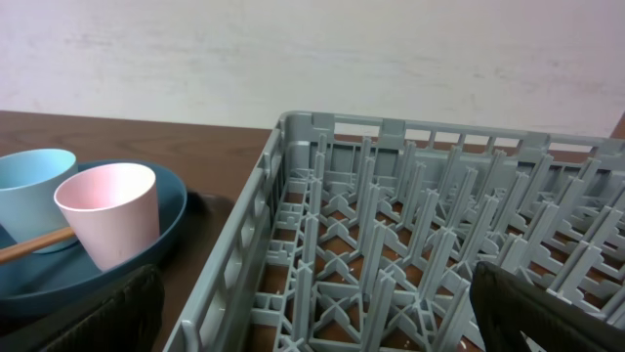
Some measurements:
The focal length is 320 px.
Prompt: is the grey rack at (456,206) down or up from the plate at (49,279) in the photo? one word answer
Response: Up.

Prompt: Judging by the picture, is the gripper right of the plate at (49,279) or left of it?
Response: Right.

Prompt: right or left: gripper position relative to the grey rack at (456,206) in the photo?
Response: Left.

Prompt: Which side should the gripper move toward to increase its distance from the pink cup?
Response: Right.

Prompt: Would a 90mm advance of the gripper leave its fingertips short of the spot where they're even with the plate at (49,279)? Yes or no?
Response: Yes.

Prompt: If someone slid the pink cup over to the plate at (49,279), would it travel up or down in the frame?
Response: Down.

